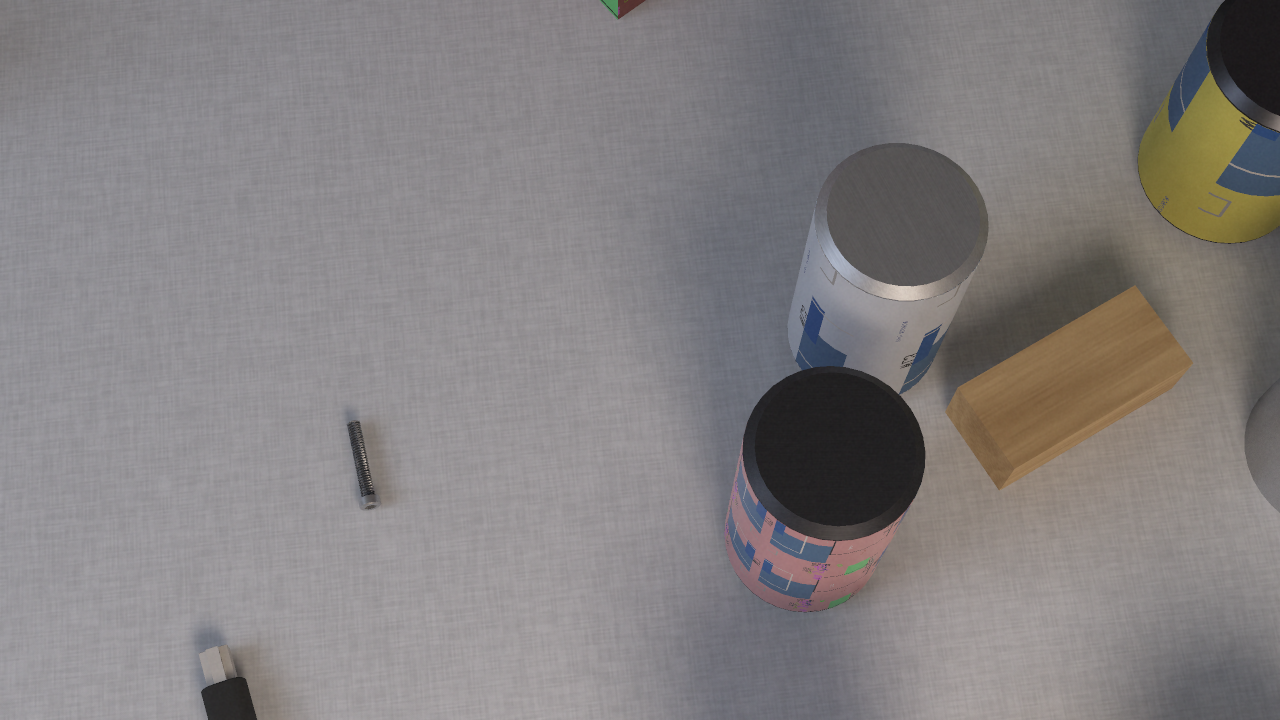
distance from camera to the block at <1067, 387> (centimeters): 74.6
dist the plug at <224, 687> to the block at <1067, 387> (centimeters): 36.7
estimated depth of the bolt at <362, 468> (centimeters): 75.4
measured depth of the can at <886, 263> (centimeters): 66.6
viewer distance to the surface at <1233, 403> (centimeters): 77.8
